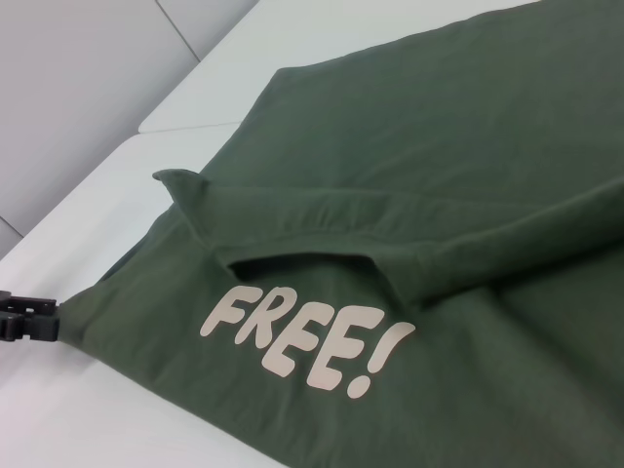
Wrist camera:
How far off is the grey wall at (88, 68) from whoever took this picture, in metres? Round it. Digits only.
0.89

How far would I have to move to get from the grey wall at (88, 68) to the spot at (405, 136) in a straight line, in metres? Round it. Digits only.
0.61

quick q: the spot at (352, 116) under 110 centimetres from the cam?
yes

